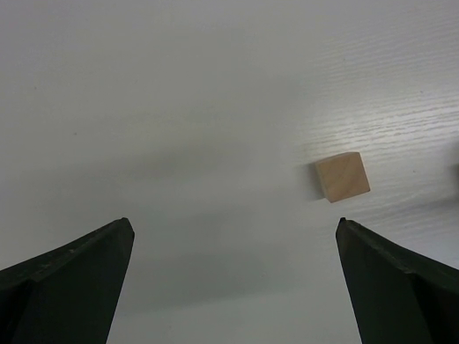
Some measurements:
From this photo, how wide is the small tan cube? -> 3.1 cm
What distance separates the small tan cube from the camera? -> 24.4 cm
